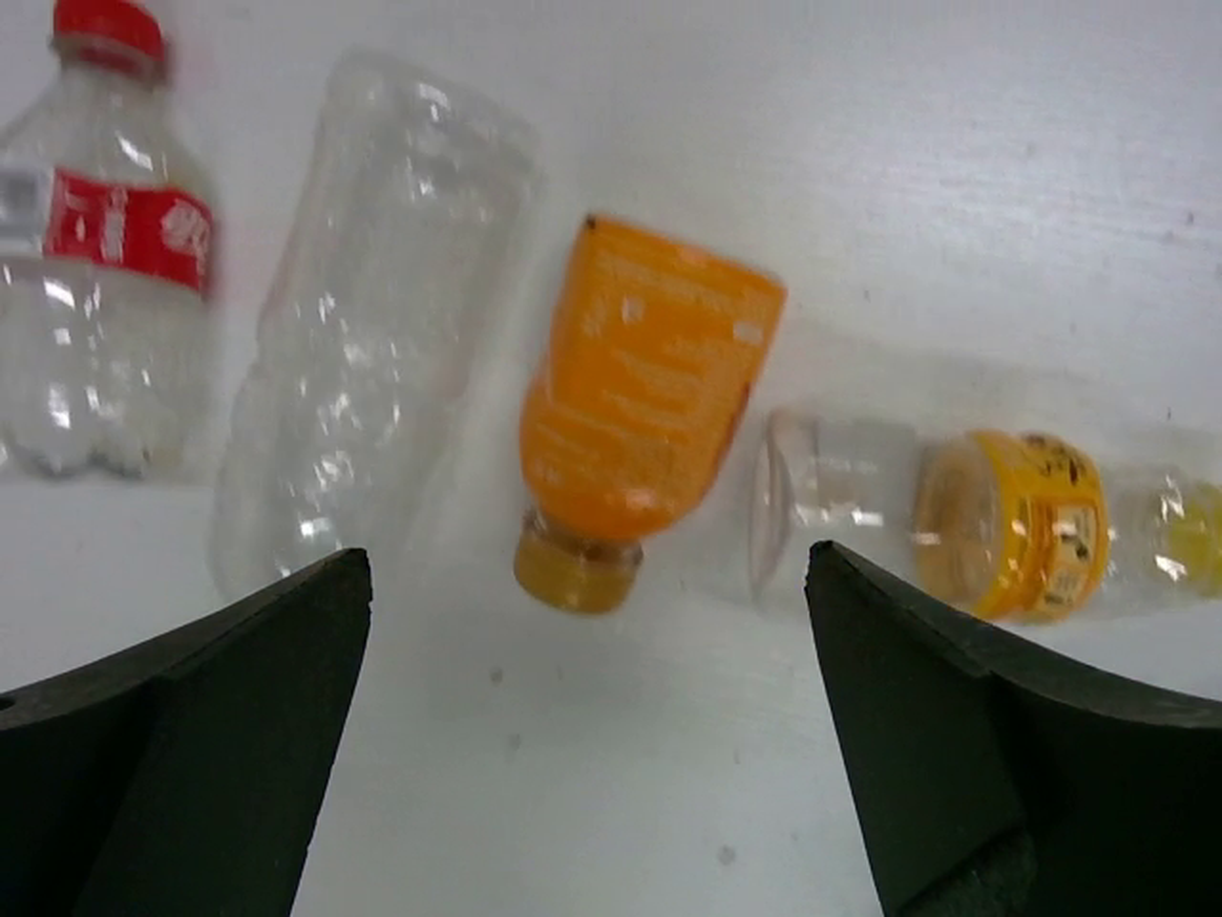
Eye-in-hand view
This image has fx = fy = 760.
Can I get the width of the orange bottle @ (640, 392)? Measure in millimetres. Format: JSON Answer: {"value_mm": 58}
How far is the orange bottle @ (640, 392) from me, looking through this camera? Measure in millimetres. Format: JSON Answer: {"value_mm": 200}
